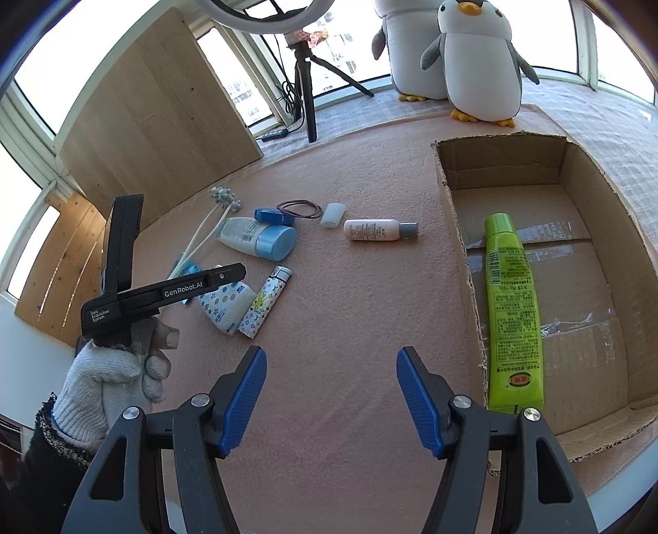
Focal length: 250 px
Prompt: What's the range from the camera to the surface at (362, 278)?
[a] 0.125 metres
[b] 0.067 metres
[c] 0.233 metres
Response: [c] 0.233 metres

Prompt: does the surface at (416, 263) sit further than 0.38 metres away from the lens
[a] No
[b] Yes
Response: [a] No

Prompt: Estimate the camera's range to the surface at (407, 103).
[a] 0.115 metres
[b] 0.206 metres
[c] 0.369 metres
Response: [c] 0.369 metres

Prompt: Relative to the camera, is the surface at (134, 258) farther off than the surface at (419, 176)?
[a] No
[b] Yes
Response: [b] Yes

